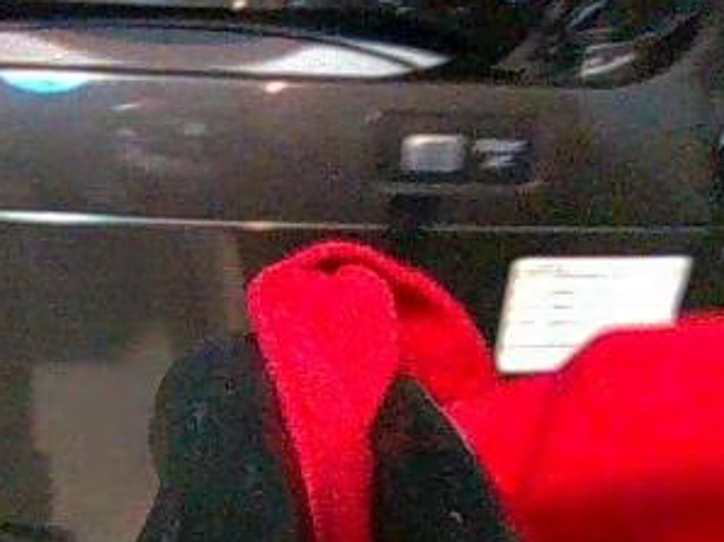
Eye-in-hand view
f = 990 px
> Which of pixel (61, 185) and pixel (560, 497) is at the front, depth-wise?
In the depth comparison of pixel (61, 185) and pixel (560, 497), the closer one is pixel (560, 497).
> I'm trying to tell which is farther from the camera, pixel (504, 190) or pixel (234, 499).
Ranking pixel (504, 190) and pixel (234, 499) by depth, the farther comes out as pixel (504, 190).
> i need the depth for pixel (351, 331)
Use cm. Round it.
The camera sees pixel (351, 331) at a depth of 8 cm.
